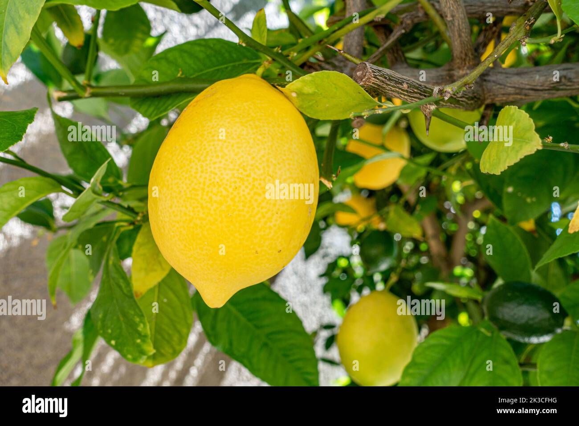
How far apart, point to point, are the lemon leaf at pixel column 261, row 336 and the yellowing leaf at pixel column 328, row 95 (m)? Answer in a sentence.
It's about 0.162 m.
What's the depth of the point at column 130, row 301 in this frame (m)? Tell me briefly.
Close to 0.324 m.
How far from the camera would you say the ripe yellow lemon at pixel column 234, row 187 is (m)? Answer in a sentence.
The depth is 0.273 m.
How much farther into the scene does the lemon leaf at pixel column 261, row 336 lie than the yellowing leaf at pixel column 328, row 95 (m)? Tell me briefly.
Estimated 0.115 m.
